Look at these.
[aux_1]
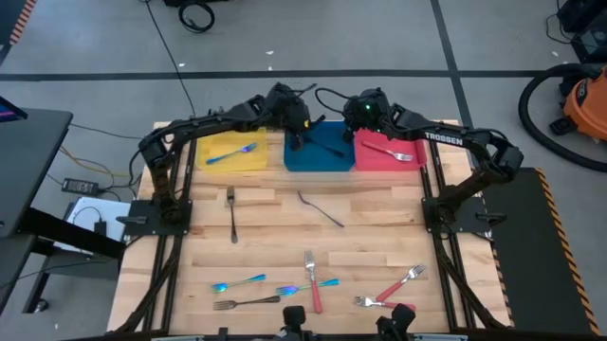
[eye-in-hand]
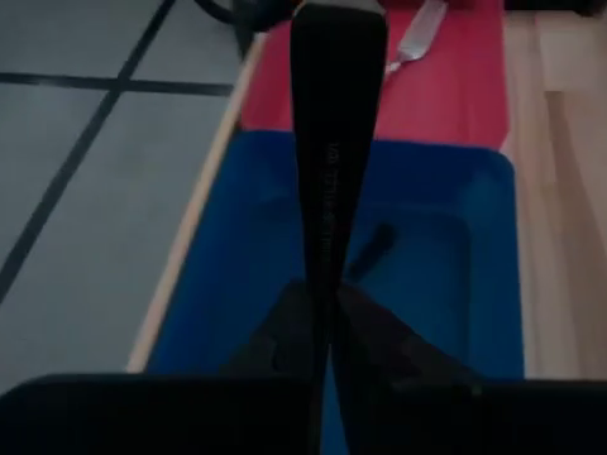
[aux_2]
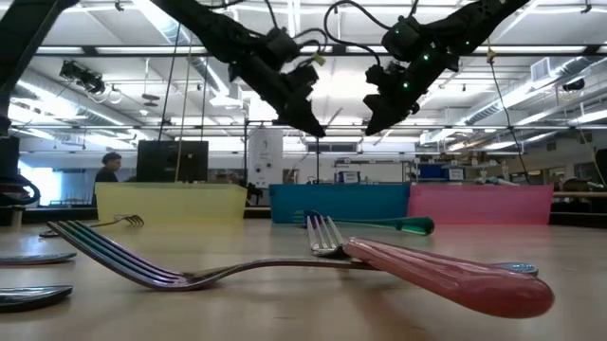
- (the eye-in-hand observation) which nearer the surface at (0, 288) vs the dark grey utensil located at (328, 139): the dark grey utensil located at (328, 139)
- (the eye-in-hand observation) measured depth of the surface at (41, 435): 4 cm
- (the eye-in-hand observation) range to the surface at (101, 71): 184 cm
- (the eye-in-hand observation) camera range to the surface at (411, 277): 29 cm
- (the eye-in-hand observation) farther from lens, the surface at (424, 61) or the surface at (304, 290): the surface at (424, 61)
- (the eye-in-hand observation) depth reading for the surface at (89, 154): 157 cm
